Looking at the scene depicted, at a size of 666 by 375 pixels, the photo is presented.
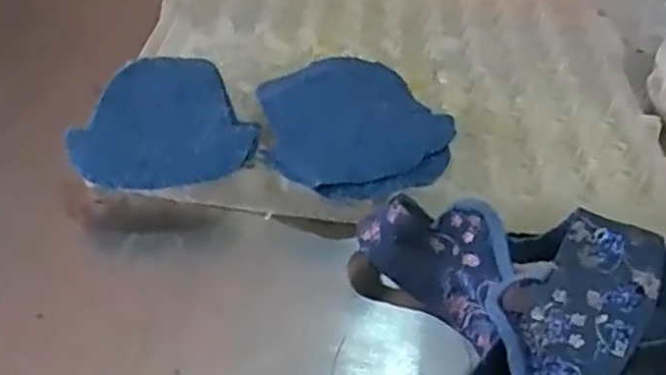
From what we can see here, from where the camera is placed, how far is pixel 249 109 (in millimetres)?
576

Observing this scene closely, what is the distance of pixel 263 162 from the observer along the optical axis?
521mm

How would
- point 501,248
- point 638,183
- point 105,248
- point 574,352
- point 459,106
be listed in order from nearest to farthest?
point 574,352, point 501,248, point 105,248, point 638,183, point 459,106

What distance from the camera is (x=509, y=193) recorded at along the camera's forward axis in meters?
0.529

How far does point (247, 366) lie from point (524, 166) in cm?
26.7

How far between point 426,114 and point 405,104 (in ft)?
0.061

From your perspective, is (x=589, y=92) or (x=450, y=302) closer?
(x=450, y=302)

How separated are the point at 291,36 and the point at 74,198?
266mm

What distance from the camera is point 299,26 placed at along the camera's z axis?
0.693 metres

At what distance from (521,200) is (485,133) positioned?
81mm

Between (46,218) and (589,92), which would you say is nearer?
(46,218)

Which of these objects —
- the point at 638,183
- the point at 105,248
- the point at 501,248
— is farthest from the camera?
the point at 638,183

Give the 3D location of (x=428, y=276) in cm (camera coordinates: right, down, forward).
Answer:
(6.1, 5.7, 45.5)

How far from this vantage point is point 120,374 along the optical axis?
16.23 inches

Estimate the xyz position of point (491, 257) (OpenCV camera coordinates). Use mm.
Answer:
(99, 44, 442)

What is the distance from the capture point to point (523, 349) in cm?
36.3

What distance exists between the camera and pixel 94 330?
0.436m

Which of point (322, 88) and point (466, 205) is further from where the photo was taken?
point (322, 88)

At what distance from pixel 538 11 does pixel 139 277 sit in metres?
0.526

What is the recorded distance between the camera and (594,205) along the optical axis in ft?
1.754

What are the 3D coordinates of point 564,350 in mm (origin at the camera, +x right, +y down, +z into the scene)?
(117, 83, 361)

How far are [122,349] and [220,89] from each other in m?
0.232

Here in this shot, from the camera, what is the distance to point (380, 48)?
2.241 ft
